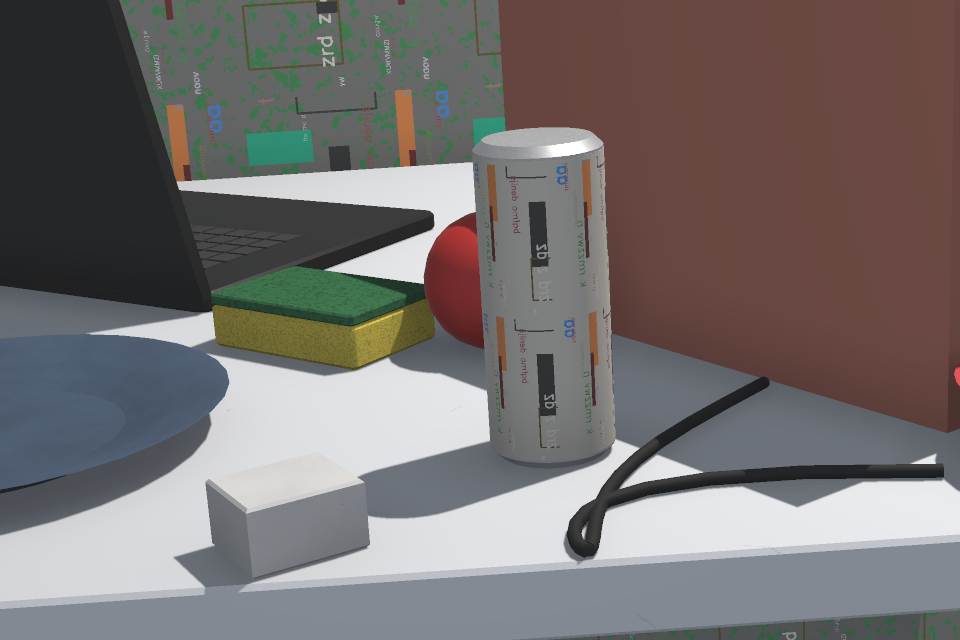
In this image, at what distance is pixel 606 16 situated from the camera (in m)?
0.806

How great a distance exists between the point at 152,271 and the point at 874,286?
17.21 inches

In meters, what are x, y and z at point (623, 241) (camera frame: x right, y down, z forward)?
(0.073, -0.040, 0.831)

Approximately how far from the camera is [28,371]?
0.821 meters

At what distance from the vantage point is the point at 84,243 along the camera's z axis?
0.970 m

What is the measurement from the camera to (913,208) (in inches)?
26.54

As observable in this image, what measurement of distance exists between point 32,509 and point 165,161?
289 millimetres

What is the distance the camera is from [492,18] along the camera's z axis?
132.9cm

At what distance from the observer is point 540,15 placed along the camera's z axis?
848 millimetres

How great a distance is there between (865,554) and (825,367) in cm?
16.3

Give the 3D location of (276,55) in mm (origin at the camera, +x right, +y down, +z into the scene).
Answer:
(-166, -216, 1332)

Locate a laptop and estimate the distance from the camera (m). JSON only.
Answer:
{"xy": [121, 186], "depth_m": 0.925}

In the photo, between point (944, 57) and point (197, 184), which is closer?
point (944, 57)

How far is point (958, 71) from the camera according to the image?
2.116ft

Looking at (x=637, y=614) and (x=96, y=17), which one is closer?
(x=637, y=614)

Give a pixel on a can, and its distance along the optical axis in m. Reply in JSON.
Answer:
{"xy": [545, 295], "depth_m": 0.649}

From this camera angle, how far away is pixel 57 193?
0.960 m

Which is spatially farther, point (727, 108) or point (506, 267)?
point (727, 108)

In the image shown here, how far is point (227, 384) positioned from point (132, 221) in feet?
0.726
